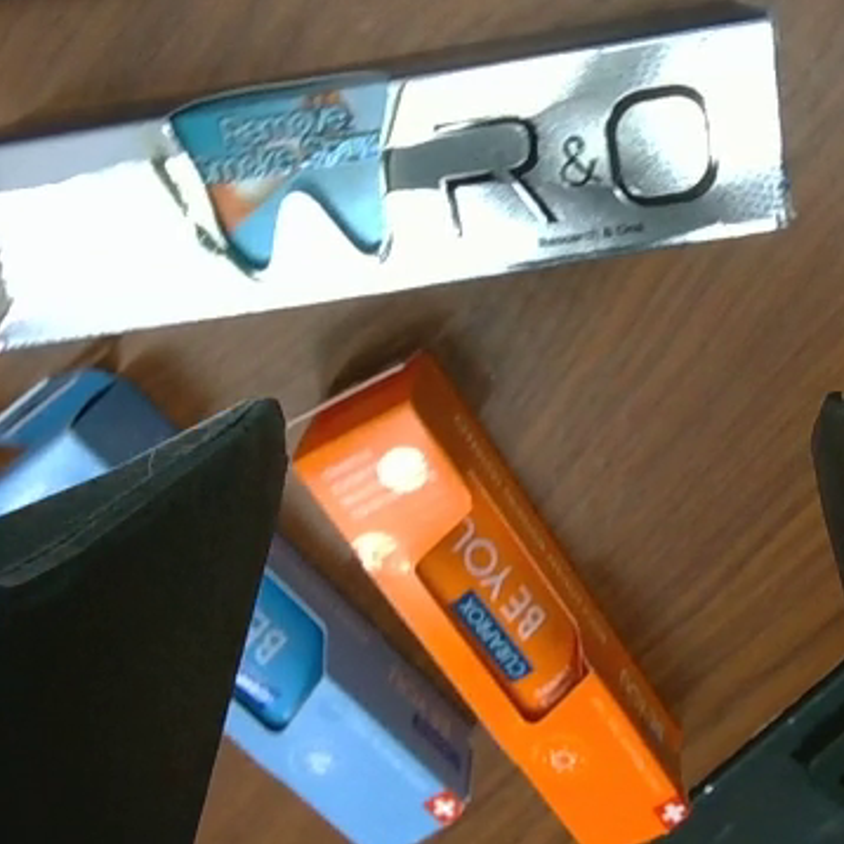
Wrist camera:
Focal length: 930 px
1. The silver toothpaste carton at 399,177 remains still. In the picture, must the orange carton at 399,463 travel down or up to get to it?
up
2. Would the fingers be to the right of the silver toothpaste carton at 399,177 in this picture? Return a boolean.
True
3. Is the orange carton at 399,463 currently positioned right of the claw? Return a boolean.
False
